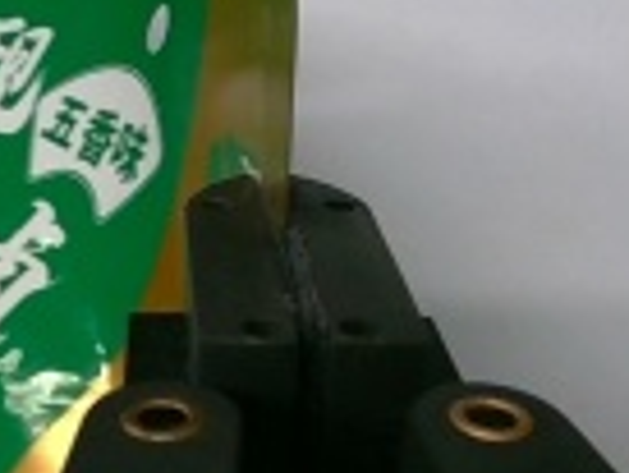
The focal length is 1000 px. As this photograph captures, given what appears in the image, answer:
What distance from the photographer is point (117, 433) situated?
0.070m

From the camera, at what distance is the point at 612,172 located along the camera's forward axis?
16.8 centimetres

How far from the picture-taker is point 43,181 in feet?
0.625

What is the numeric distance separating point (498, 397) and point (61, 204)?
126 millimetres

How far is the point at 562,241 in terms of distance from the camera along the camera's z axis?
163mm

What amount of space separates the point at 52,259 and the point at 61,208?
11mm

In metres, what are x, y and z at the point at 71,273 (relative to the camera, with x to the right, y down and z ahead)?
(-0.044, 0.007, 0.176)

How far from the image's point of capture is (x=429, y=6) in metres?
0.204

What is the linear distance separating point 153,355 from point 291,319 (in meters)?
0.016

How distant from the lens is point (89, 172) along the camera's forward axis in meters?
0.187

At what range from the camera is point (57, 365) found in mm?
166

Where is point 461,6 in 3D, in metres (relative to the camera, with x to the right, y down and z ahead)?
(0.028, -0.045, 0.201)

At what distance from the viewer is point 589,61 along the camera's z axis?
0.602ft

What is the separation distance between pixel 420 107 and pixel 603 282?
1.97 inches

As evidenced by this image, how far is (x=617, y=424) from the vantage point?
14.3cm

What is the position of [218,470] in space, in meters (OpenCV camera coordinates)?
(-0.007, 0.016, 0.067)
